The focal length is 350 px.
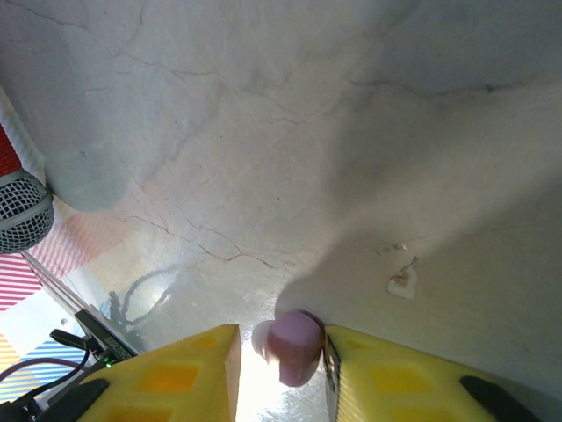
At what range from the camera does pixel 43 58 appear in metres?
0.124

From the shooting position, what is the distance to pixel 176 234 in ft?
0.405

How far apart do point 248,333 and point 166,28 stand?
0.099 meters

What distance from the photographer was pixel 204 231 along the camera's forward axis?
108 millimetres

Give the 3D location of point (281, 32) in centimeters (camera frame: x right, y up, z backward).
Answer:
(0.1, 3.0, -5.8)

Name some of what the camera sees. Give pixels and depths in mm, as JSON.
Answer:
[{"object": "pink earbud", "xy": [298, 347], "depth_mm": 85}, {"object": "table", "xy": [264, 132], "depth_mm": 71}]

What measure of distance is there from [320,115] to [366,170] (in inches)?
0.49

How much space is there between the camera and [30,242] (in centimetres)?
19.5

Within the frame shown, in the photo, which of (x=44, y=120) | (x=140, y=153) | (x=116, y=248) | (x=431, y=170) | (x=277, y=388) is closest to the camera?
(x=431, y=170)

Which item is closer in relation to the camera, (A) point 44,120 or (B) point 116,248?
(A) point 44,120

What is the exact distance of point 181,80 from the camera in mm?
80

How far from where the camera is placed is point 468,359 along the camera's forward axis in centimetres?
6.6

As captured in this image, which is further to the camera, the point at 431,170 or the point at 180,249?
the point at 180,249

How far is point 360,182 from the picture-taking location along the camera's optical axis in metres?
0.062

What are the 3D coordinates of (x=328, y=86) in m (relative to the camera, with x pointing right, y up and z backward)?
(0.009, 0.021, -0.057)

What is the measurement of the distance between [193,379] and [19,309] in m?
0.609

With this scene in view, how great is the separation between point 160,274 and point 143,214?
0.111 ft

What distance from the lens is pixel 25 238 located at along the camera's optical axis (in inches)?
7.49
